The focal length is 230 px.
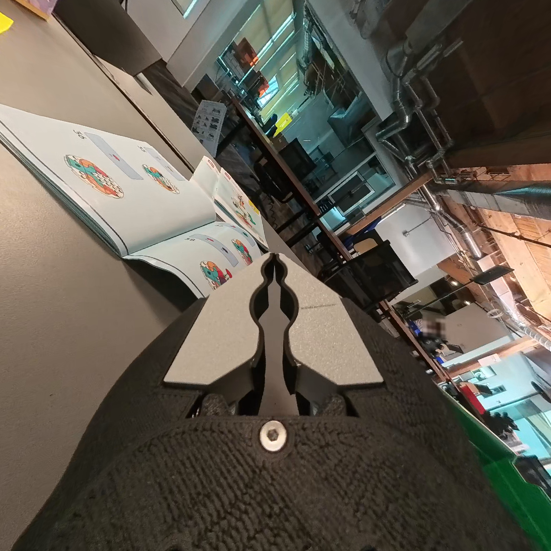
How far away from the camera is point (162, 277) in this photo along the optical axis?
18.1cm

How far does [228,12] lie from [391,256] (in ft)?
16.036

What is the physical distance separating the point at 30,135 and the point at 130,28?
0.414 meters

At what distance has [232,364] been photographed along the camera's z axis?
6.9 centimetres

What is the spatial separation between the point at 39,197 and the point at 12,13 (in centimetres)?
26.2

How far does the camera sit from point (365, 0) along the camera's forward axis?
323.3 centimetres

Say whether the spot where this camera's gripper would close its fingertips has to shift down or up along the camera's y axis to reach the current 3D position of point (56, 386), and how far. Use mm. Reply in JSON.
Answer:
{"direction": "down", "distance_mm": 60}

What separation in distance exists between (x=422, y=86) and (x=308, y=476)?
5366mm

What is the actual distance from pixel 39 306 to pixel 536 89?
4.713 metres

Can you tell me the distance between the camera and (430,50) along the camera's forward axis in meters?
2.851

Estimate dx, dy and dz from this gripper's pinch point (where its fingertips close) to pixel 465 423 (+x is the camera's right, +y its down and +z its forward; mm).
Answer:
(221, 186, 116)

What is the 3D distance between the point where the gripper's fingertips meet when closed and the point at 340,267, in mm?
1940

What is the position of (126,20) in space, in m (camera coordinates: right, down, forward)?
(-0.255, -0.437, 0.396)

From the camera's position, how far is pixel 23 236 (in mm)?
122

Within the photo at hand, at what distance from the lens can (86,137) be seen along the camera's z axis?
8.13 inches

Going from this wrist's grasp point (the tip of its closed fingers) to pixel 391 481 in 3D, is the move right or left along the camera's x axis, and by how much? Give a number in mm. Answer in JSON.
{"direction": "right", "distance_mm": 22}

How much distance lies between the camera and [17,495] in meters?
0.075

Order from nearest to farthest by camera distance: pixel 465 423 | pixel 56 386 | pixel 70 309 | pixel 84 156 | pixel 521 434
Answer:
pixel 56 386
pixel 70 309
pixel 84 156
pixel 465 423
pixel 521 434

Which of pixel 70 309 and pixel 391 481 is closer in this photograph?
pixel 391 481

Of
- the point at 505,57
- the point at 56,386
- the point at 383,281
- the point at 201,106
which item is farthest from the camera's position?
the point at 505,57

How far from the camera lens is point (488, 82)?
2939mm

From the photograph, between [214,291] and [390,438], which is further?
[214,291]

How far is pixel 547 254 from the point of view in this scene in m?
4.222

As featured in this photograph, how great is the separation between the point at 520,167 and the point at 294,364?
490.9cm

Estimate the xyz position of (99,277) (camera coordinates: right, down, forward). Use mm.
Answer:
(-107, 1, 141)

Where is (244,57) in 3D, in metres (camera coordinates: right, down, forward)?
(-0.638, -4.472, 4.737)

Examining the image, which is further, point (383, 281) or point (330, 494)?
point (383, 281)
